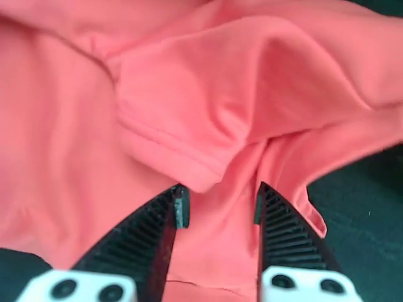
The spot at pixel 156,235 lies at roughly 3.9 inches from the camera.
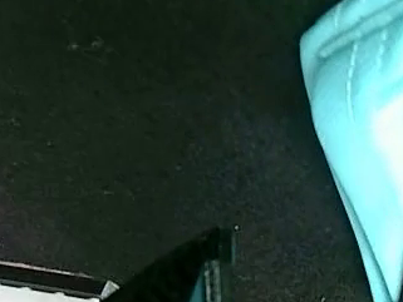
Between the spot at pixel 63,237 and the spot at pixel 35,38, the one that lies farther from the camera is the spot at pixel 63,237.
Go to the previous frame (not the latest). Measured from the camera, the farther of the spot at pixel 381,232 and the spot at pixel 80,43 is the spot at pixel 381,232.
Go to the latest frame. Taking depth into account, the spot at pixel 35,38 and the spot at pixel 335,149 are 3.5 inches apart.
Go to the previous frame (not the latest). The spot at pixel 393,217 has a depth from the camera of 7.8 inches.
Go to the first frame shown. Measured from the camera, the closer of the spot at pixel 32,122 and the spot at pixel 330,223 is the spot at pixel 32,122.
